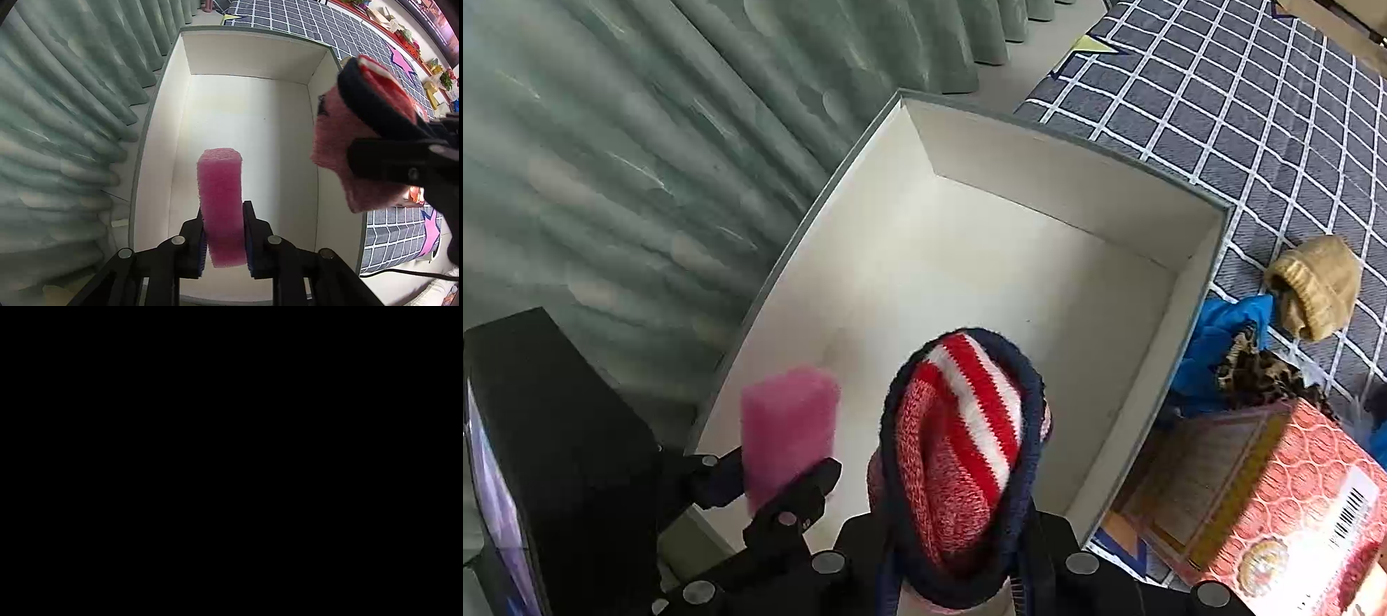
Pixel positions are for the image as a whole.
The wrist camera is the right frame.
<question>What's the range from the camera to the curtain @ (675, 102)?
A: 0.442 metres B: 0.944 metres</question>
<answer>A: 0.442 metres</answer>
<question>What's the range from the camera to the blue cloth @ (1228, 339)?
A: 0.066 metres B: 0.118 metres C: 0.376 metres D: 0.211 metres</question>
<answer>D: 0.211 metres</answer>
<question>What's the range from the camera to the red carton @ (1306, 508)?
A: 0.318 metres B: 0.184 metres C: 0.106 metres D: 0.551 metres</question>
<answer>C: 0.106 metres</answer>
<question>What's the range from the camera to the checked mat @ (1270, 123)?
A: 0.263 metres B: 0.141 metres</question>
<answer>A: 0.263 metres</answer>
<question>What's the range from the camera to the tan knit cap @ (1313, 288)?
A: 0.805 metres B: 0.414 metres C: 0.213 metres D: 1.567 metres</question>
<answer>C: 0.213 metres</answer>
